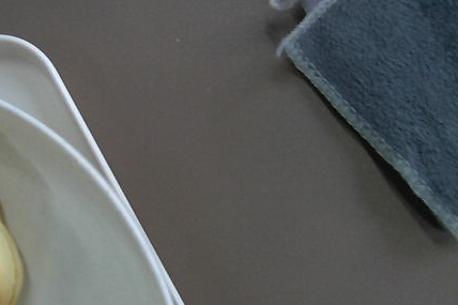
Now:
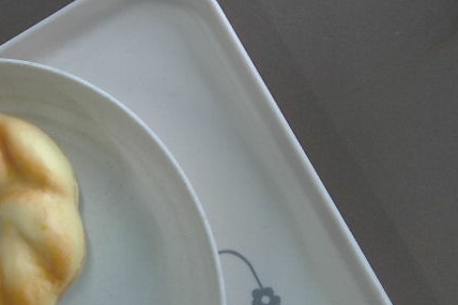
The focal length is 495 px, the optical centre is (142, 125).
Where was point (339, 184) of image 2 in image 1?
[136, 194]
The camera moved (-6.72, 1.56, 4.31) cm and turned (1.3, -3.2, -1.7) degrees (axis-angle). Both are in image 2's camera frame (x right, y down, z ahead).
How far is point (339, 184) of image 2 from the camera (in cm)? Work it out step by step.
In image 1: (136, 194)
Lens distortion: small
Corrected for the turn = (136, 194) rotated by (-1.3, 3.2, 1.7) degrees = (161, 206)
Parallax in x = 161 − 339 = -178 px
Pixels from centre = 161 − 142 = 19 px
Depth = (focal length × move right − pixels from centre × move ahead) / parallax = (495 × (-6.72) − 19 × 4.31) / (-178) = (-3326.4 − 81.89) / (-178) = -3408.29 / (-178) = 19.1 cm
